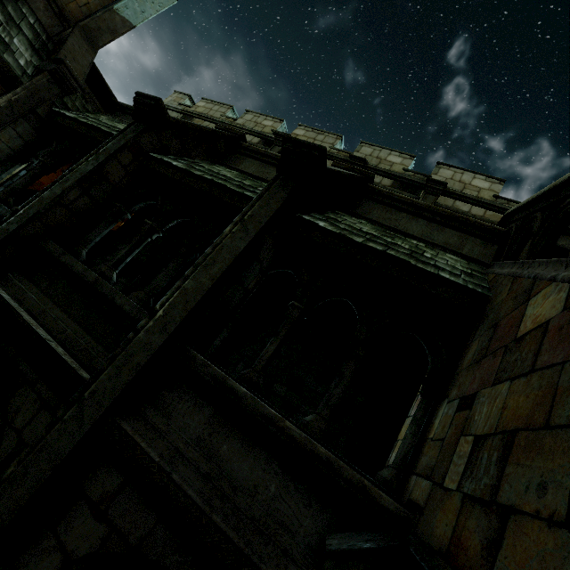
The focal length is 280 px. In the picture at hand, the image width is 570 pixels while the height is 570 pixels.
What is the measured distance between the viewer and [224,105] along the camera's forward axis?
46.4ft

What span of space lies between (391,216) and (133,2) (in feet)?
32.4

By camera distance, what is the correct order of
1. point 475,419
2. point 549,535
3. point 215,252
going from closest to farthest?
point 549,535 → point 475,419 → point 215,252

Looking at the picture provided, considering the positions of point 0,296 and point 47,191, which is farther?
point 47,191

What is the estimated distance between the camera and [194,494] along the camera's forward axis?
2.50m

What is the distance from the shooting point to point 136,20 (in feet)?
28.1

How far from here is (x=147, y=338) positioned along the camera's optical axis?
3246 millimetres

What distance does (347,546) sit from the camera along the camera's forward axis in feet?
6.79

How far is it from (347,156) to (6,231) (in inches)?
409

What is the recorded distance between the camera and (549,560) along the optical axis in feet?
3.21

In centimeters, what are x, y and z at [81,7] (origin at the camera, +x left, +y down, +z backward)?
(547, -746, -766)

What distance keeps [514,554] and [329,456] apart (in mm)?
1565

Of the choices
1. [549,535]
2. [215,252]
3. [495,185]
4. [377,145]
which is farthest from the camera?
[377,145]

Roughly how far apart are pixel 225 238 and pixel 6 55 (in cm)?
694

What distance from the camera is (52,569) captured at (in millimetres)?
2490

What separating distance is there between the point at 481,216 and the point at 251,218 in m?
8.39

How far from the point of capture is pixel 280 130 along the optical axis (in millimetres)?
12930

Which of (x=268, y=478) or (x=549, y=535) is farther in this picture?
(x=268, y=478)

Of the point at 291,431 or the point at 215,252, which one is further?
the point at 215,252

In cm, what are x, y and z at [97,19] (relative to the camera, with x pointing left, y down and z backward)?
(516, -731, -784)

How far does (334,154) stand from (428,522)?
1135cm

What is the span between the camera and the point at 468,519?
1.55m

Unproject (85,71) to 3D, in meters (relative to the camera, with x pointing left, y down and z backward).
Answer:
(5.24, -5.62, -7.50)
